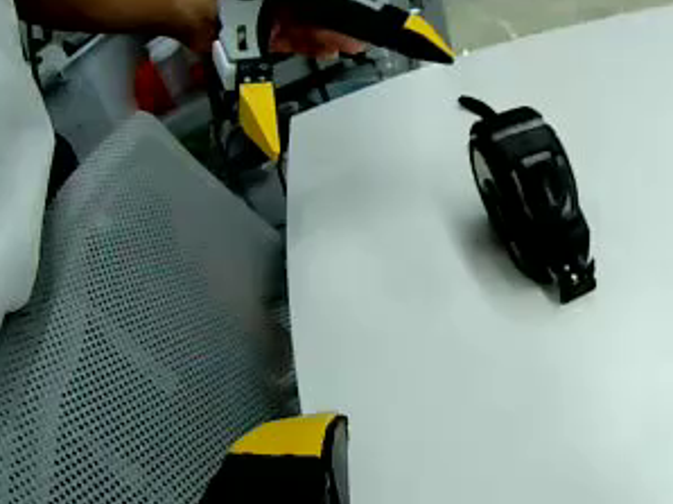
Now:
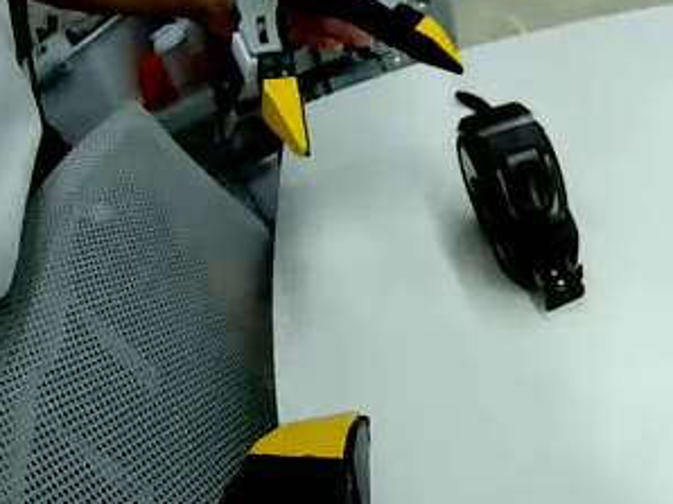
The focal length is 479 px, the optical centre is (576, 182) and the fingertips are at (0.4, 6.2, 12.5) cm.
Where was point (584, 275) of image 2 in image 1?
[595, 269]
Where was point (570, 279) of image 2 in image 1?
[582, 273]
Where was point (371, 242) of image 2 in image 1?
[382, 244]
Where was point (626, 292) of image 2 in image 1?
[633, 291]
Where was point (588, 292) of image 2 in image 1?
[598, 288]
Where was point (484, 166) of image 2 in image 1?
[499, 167]
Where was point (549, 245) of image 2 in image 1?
[563, 242]
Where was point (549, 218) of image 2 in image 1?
[563, 216]
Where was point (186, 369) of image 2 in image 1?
[203, 375]
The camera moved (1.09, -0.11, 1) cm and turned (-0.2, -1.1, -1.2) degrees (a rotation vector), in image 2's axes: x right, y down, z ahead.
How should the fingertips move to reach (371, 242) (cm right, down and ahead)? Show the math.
Same point in image 1: (382, 244)
Lens distortion: too large to triangulate
Estimated depth ≈ 30.3 cm
Right of the camera ≈ -13.9 cm
Down from the camera ≈ 4.1 cm
From the fingertips = (right, down, depth) − fingertips = (-13.9, 4.1, 30.3) − (0.4, 6.2, 12.5) = (-14.3, -2.1, 17.8) cm
Between the fingers? no
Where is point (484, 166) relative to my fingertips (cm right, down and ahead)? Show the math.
Same point in image 1: (499, 167)
Lens distortion: small
Without the rotation = (499, 167) rotated by (0.2, 1.1, 1.2) degrees = (509, 164)
Disparity in x = 509 − 484 = 25 px
Pixels from centre = 509 − 576 = -67 px
Depth = (focal length × move right − pixels from centre × move ahead) / disparity = (479 × 1.09 − (-67) × 1) / 25 = (522.11 − (-67)) / 25 = 589.11 / 25 = 23.6 cm
Right of the camera = (x − centre x) × depth / focal length = (484 − 576) × 23.6 / 479 = -4.5 cm
Down from the camera = (y − centre y) × depth / focal length = (166 − 182) × 23.6 / 479 = -0.8 cm
From the fingertips = (right, down, depth) − fingertips = (-4.5, -0.8, 23.6) − (0.4, 6.2, 12.5) = (-4.9, -7.0, 11.1) cm
Between the fingers? no
